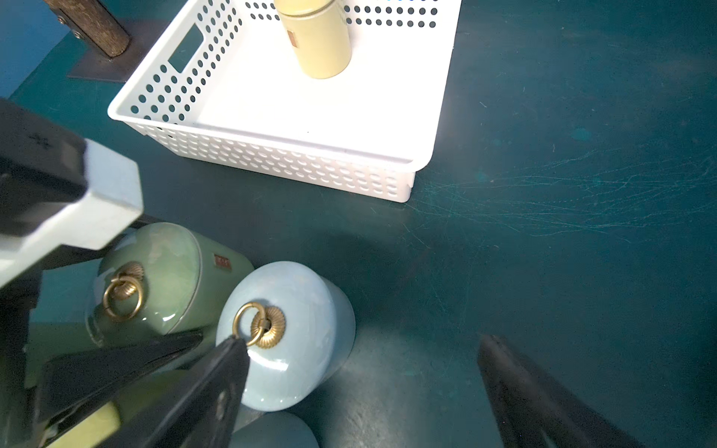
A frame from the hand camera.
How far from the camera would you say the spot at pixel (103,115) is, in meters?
About 0.393 meters

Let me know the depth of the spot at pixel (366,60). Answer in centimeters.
About 36.3 centimeters

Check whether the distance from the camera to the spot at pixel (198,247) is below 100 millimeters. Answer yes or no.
No

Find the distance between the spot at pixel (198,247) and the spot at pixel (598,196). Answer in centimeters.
About 37.0 centimeters

